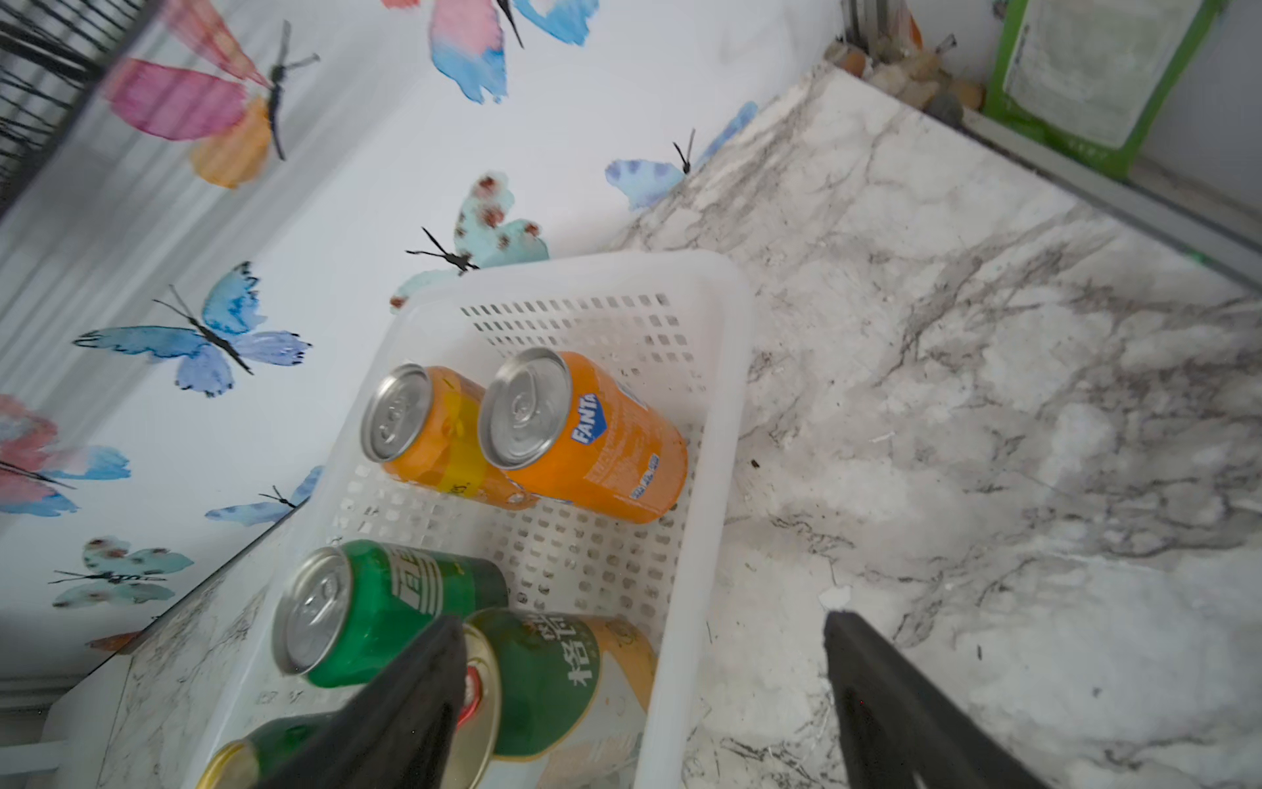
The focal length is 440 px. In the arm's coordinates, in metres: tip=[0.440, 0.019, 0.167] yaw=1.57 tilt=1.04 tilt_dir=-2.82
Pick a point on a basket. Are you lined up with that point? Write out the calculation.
Basket: pixel (651, 313)
Going straight down, the gripper lands at: (788, 649)
Error right in the picture ~ -0.032 m
Error up in the picture ~ 0.147 m
Picture right, in the arm's axes = (cos(yaw), sin(yaw)) = (cos(1.57), sin(1.57)) = (0.001, 1.000)
Picture up, in the arm's axes = (-sin(yaw), cos(yaw)) = (-1.000, 0.001)
Move = error right * picture right + error up * picture up = -0.032 * (0.001, 1.000) + 0.147 * (-1.000, 0.001) = (-0.147, -0.032) m
Target = tip + move = (0.440, 0.019) + (-0.147, -0.032) = (0.293, -0.013) m
Length of the move = sqrt((-0.147)**2 + (-0.032)**2) = 0.150 m
Lined up (within 0.02 m)? 0.150 >= 0.02, so no
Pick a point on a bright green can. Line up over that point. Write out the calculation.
Bright green can: pixel (365, 593)
Going straight down, the gripper lands at: (788, 649)
Error right in the picture ~ -0.175 m
Error up in the picture ~ 0.020 m
Picture right, in the arm's axes = (cos(yaw), sin(yaw)) = (cos(1.57), sin(1.57)) = (0.001, 1.000)
Picture up, in the arm's axes = (-sin(yaw), cos(yaw)) = (-1.000, 0.001)
Move = error right * picture right + error up * picture up = -0.175 * (0.001, 1.000) + 0.020 * (-1.000, 0.001) = (-0.020, -0.175) m
Target = tip + move = (0.440, 0.019) + (-0.020, -0.175) = (0.420, -0.156) m
Length of the move = sqrt((-0.020)**2 + (-0.175)**2) = 0.176 m
Lined up already (within 0.02 m)? 0.176 >= 0.02, so no
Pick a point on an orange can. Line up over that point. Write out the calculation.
Orange can: pixel (576, 439)
Going straight down, the gripper lands at: (788, 649)
Error right in the picture ~ -0.054 m
Error up in the picture ~ 0.072 m
Picture right, in the arm's axes = (cos(yaw), sin(yaw)) = (cos(1.57), sin(1.57)) = (0.001, 1.000)
Picture up, in the arm's axes = (-sin(yaw), cos(yaw)) = (-1.000, 0.001)
Move = error right * picture right + error up * picture up = -0.054 * (0.001, 1.000) + 0.072 * (-1.000, 0.001) = (-0.072, -0.054) m
Target = tip + move = (0.440, 0.019) + (-0.072, -0.054) = (0.368, -0.035) m
Length of the move = sqrt((-0.072)**2 + (-0.054)**2) = 0.090 m
Lined up already (within 0.02 m)? 0.090 >= 0.02, so no
